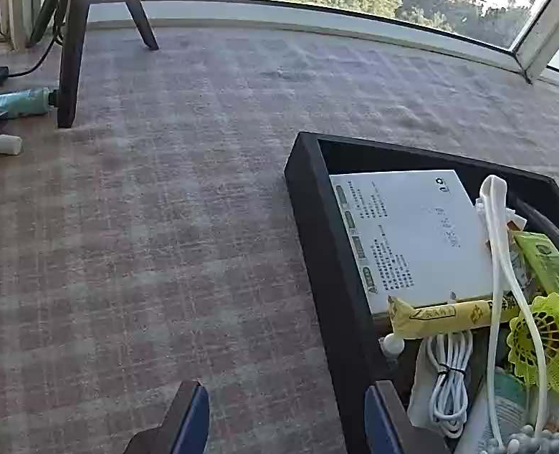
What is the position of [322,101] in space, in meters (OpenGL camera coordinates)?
(0.047, 0.138, -0.468)

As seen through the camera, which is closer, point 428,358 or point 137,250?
point 428,358

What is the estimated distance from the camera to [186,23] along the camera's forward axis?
0.495 metres

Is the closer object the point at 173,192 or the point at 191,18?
the point at 173,192

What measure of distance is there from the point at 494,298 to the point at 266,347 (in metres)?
0.157

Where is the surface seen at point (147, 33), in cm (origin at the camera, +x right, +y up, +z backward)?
(-13.9, 21.0, -42.5)

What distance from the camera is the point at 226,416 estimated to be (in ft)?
0.788

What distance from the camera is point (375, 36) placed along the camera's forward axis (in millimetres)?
610

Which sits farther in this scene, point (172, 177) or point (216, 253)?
point (172, 177)

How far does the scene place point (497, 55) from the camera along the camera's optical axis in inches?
29.35

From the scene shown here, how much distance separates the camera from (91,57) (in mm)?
417

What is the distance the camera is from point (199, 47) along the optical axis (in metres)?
0.474

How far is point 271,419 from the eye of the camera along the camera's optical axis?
0.808ft

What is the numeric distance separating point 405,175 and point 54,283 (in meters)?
0.273

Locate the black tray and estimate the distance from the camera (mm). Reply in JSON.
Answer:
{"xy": [316, 249], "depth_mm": 308}

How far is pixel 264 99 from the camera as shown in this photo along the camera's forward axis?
44.0cm

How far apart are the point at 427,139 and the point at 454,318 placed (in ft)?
0.950

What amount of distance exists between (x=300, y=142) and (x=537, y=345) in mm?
227
